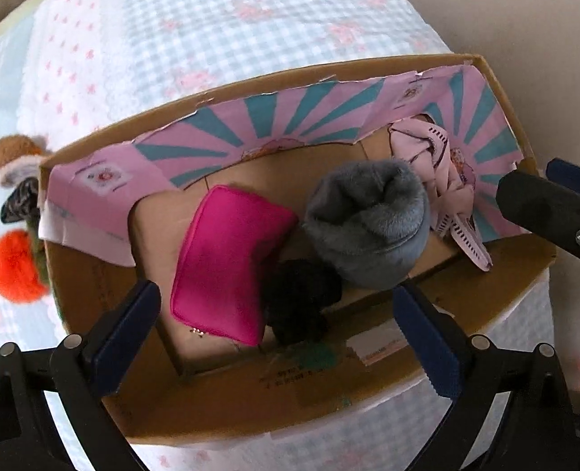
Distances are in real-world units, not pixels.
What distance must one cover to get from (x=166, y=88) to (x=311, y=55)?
0.495 feet

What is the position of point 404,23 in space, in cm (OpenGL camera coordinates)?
(15.5, 26.9, -25.7)

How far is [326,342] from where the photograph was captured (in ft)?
0.60

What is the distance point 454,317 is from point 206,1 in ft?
1.32

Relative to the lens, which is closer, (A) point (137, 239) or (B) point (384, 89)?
(B) point (384, 89)

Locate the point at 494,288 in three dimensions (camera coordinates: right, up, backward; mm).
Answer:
(141, -40, -151)

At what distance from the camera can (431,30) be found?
0.857 feet

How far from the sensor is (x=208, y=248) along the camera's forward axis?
0.17 metres

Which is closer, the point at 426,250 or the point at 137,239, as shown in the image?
the point at 137,239

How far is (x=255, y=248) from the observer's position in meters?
0.17

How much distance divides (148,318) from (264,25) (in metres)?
0.30

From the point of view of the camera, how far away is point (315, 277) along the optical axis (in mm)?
179

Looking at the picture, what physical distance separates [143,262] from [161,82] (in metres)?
0.17

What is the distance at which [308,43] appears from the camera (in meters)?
0.24

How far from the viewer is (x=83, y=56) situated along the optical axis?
212mm

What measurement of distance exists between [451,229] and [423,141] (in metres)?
0.08

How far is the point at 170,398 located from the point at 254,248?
0.12 meters

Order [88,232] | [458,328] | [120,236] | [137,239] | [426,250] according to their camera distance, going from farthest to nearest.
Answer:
[426,250] > [137,239] > [120,236] > [88,232] > [458,328]

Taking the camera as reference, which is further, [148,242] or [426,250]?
[426,250]

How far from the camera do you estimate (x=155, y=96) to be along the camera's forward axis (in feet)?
0.72

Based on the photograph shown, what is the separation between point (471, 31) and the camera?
316 mm

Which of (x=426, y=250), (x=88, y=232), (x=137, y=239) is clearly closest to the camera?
(x=88, y=232)

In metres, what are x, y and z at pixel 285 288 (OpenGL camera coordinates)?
(-0.003, -0.034, -0.175)
